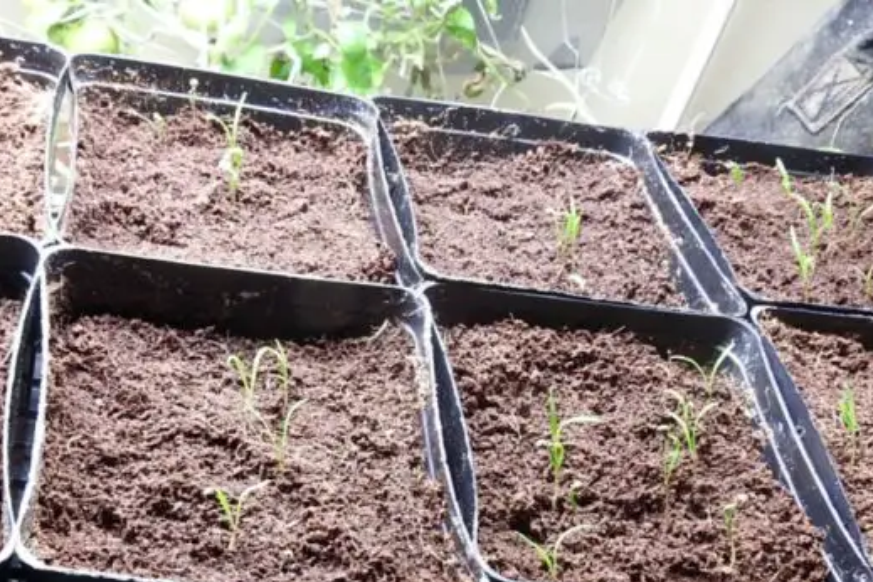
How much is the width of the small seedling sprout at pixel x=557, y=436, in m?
roughly 0.015 metres
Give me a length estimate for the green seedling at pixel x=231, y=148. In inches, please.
roughly 1.2 inches
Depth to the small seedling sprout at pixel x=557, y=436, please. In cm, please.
roughly 37.0 centimetres
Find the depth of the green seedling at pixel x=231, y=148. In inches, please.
roughly 17.2 inches
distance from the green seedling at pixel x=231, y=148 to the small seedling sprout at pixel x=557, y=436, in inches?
roughly 5.5 inches
